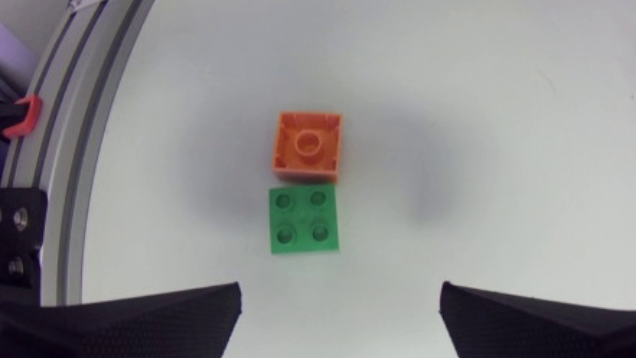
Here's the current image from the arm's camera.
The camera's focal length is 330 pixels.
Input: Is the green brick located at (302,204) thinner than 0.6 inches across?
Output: No
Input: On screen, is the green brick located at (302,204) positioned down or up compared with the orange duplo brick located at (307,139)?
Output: down
